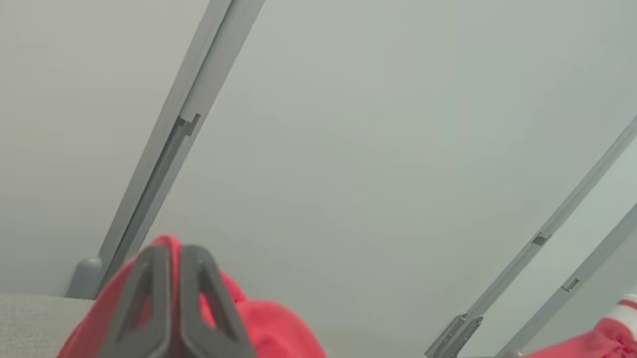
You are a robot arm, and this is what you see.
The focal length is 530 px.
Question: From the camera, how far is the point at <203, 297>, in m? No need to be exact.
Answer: 0.09 meters.

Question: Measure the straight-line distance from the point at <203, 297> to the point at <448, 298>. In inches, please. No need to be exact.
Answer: 51 inches.

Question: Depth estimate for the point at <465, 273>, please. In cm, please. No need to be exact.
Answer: 129 centimeters.

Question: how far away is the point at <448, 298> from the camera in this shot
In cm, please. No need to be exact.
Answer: 131 centimeters.

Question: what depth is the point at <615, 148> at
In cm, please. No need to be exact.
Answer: 130 centimeters.

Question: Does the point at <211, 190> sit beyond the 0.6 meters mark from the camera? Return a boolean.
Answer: True

